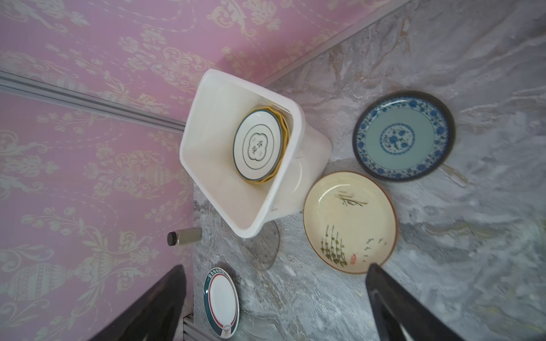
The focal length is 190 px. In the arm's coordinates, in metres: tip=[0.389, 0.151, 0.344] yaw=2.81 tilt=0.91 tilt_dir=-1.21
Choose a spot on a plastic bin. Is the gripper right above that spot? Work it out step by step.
Plastic bin: at (247, 204)
Spot straight below the gripper: (387, 224)
Offset right in the picture ≈ -0.256 m
Offset up in the picture ≈ 0.034 m
Picture right, in the arm's axes = (cos(yaw), sin(yaw)) = (cos(2.81), sin(2.81)) = (-0.946, 0.326)
Picture up, in the arm's axes = (-sin(yaw), cos(yaw)) = (-0.326, -0.946)
Move = offset right * picture right + offset up * picture up = -0.256 * (-0.946, 0.326) + 0.034 * (-0.326, -0.946) = (0.231, -0.116) m
Goal = tip + move = (0.389, 0.151) + (0.231, -0.116) = (0.620, 0.035) m
Length of the move = sqrt(0.231^2 + (-0.116)^2) = 0.258 m
Lined up (within 0.02 m)? 0.258 >= 0.02, so no
